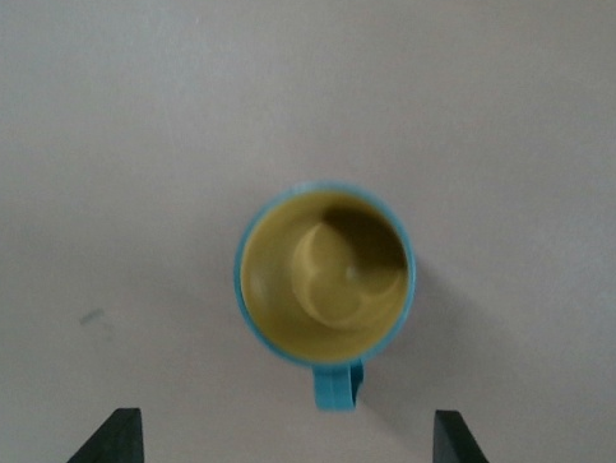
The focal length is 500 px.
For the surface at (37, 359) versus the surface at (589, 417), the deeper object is the surface at (37, 359).
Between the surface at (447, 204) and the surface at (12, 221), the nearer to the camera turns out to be the surface at (447, 204).
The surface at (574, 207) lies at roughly 29.1 cm from the camera.
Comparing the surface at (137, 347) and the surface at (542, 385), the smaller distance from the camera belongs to the surface at (542, 385).
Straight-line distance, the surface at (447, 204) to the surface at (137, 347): 22.8 cm.
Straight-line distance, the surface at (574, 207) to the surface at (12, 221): 38.4 cm.
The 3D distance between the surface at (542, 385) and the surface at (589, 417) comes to 3.1 cm.
